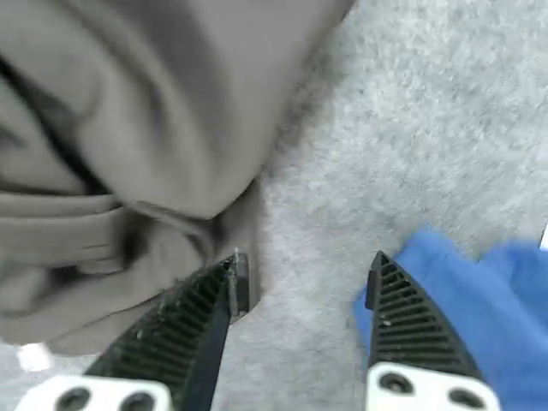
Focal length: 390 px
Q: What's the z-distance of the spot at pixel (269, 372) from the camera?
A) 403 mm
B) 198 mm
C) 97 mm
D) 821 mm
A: B)
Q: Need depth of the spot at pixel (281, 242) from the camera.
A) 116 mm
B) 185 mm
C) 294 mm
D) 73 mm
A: B)
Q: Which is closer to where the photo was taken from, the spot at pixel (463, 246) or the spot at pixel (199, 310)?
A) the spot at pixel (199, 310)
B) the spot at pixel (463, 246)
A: A)
